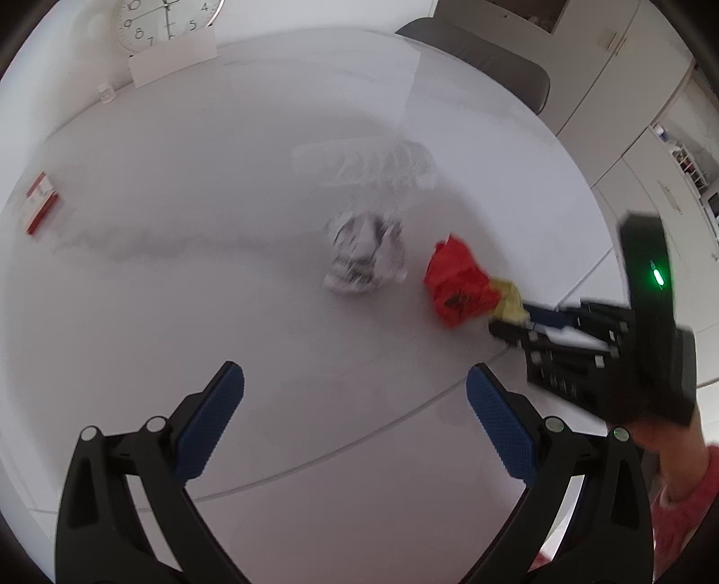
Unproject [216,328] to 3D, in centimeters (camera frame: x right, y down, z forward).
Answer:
(-10.1, 2.5, 18.1)

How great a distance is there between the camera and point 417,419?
0.179m

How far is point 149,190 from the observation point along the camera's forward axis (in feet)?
0.699

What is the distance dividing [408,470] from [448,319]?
11.8cm

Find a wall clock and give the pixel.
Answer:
(168, 20)

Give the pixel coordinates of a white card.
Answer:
(172, 60)

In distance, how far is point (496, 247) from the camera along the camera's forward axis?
245 millimetres

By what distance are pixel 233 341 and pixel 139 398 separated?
96mm

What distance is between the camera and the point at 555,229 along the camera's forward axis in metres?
0.276

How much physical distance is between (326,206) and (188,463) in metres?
0.215

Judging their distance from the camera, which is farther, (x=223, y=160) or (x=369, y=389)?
(x=223, y=160)

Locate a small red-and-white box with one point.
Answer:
(41, 208)

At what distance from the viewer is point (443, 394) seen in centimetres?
18.8

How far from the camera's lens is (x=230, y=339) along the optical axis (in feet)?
0.590

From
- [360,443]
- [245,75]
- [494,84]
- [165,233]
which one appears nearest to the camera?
[360,443]

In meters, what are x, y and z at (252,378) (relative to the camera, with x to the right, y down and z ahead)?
(-0.070, 0.059, 0.173)

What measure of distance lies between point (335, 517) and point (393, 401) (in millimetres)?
98

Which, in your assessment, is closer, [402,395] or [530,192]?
[402,395]

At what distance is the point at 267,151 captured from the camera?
0.247 meters

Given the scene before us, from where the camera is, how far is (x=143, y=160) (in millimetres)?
227
